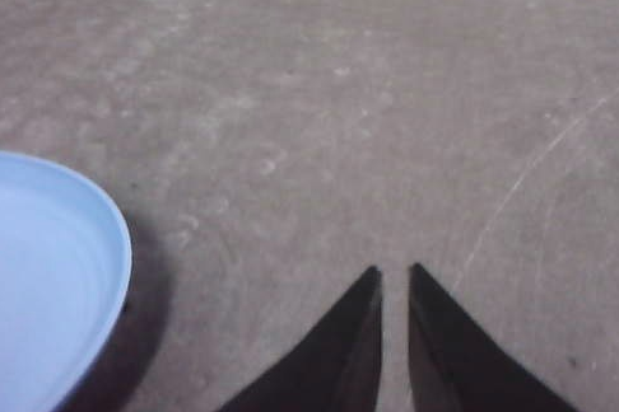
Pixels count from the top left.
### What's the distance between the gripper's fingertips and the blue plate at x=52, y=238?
22.0 centimetres

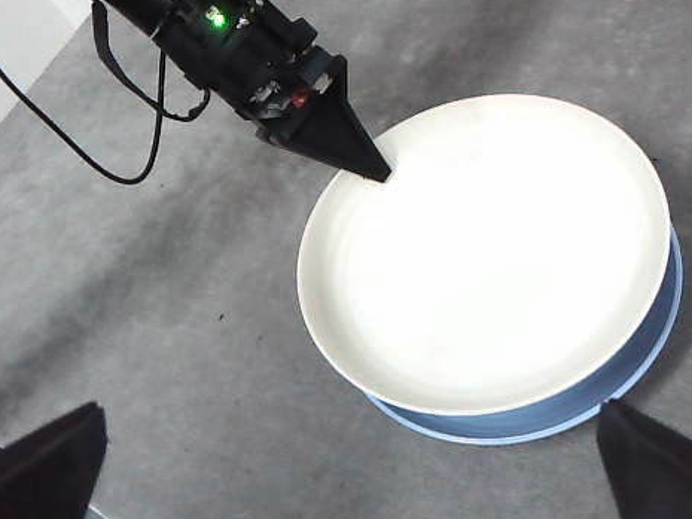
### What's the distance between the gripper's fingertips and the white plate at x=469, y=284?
27.9 centimetres

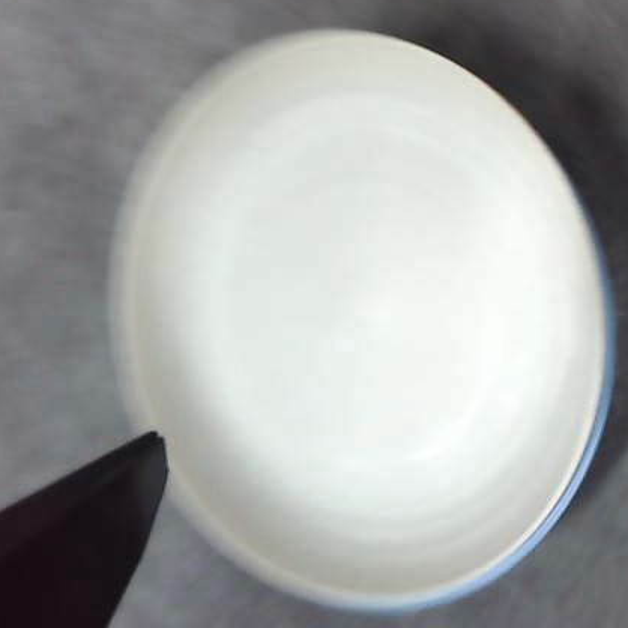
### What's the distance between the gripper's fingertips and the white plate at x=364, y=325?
14.2 centimetres

